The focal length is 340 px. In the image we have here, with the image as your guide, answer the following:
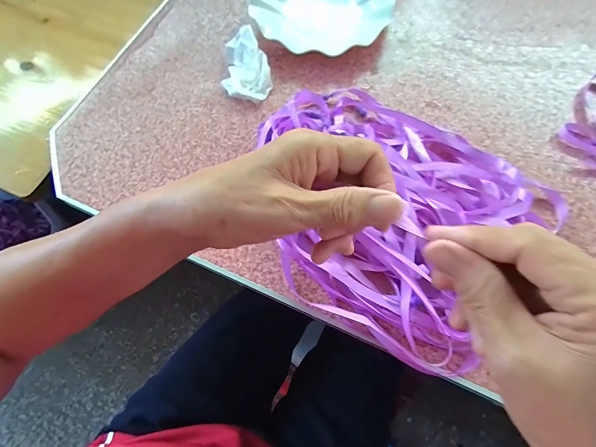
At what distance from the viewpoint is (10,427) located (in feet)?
2.946

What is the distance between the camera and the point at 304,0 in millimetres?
466

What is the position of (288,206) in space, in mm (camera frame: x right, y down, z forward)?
(-5, -9, 174)

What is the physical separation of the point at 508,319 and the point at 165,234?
180 mm

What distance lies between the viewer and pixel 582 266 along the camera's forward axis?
0.137 m

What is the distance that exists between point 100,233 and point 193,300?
91.4 centimetres

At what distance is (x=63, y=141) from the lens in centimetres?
39.3

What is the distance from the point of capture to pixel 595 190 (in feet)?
1.202

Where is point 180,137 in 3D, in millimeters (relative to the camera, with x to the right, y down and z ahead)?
(-141, -102, 397)

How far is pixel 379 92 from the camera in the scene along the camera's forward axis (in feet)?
1.385

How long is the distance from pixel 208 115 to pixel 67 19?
30.5cm

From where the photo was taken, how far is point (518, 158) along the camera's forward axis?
384 millimetres

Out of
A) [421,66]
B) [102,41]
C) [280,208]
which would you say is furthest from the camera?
[102,41]

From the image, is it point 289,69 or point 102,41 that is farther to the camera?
point 102,41

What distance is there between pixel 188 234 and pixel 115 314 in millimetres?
1018

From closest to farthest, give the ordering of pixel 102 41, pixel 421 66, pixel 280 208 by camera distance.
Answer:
pixel 280 208 → pixel 421 66 → pixel 102 41

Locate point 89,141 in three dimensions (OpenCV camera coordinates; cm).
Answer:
(-25.0, -9.7, 39.6)

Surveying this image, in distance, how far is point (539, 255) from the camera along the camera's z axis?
0.480 ft

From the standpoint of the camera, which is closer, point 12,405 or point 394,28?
point 394,28

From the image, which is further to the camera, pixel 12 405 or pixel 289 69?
pixel 12 405

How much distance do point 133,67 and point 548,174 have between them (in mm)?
512

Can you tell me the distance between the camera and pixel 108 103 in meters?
0.414

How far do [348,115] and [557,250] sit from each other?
302 mm
